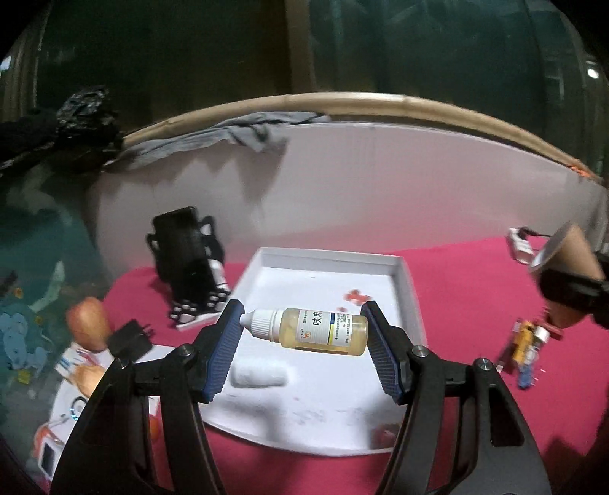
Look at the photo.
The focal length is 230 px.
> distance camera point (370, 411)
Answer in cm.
20.2 centimeters
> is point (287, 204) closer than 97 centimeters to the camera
yes
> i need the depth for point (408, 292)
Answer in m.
0.310 meters
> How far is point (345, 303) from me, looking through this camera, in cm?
34.5 centimeters
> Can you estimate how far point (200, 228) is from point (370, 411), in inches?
13.2 inches
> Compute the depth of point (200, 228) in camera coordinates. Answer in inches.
13.1 inches
